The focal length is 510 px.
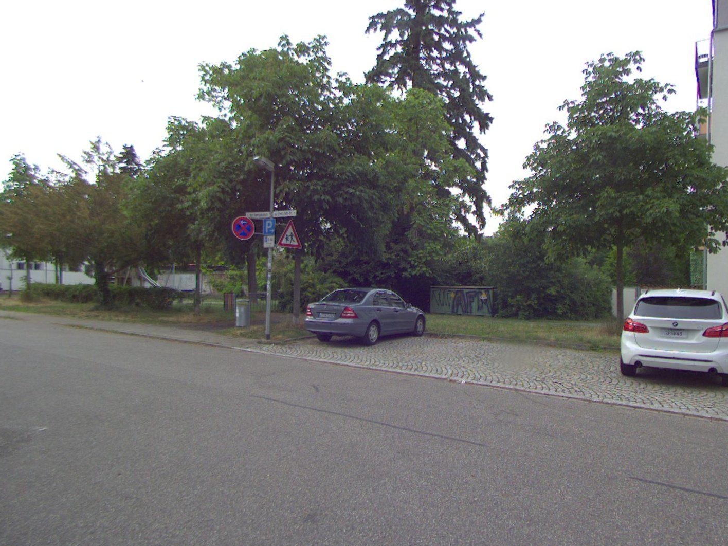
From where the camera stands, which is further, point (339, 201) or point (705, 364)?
point (339, 201)

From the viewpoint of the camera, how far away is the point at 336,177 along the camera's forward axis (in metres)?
13.6

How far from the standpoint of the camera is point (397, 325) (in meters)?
14.3

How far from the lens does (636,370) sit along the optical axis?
365 inches

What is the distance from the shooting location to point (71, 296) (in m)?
27.6

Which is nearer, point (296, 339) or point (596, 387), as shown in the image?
point (596, 387)

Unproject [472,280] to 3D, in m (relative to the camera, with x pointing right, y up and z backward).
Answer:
(5.71, -0.40, -26.31)

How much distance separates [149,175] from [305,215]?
17.5ft

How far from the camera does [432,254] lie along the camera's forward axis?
24.2 m

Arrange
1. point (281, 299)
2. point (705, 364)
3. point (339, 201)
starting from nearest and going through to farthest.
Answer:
point (705, 364) → point (339, 201) → point (281, 299)

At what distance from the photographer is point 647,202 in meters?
12.1

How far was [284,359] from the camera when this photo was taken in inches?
405

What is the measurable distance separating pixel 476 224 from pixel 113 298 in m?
27.3

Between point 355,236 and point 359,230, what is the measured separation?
1.20 meters

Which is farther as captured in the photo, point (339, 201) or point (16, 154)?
point (16, 154)

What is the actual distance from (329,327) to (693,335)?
24.9 feet

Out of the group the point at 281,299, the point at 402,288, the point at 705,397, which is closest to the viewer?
the point at 705,397

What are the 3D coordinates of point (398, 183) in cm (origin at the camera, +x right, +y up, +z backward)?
(112, 273, -1615)

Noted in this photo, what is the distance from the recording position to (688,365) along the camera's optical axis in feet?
26.5

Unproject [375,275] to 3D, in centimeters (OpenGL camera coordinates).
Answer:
(58, -13, -2529)

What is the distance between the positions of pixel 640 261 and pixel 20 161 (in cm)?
6131

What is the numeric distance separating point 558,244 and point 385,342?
6392 mm

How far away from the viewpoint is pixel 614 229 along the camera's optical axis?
44.2ft
